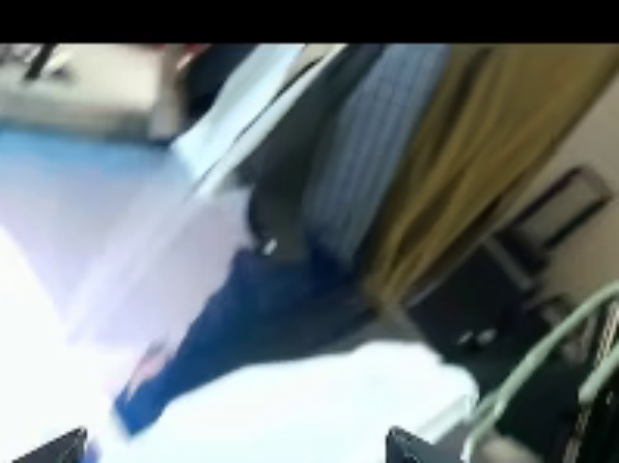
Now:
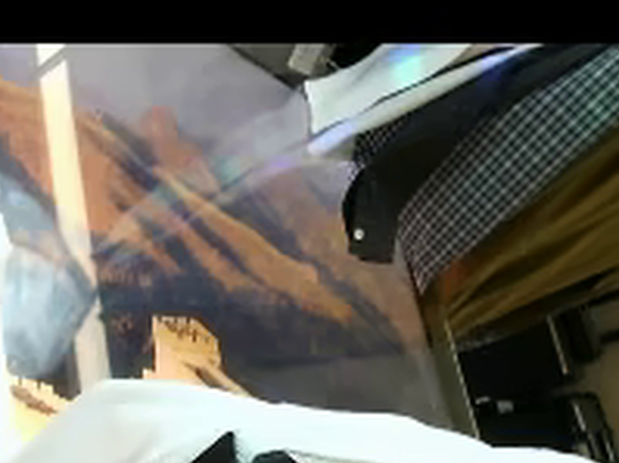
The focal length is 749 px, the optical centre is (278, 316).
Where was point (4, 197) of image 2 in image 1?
out of view
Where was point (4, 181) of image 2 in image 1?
out of view
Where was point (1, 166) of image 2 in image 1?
out of view
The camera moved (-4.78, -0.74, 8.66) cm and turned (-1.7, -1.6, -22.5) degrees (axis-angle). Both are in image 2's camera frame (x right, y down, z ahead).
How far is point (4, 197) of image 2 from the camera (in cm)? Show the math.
Match in image 1: out of view, so can't triangulate
Depth ≈ 46.9 cm
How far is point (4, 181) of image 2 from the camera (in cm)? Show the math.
Match in image 1: out of view, so can't triangulate
Depth ≈ 47.3 cm
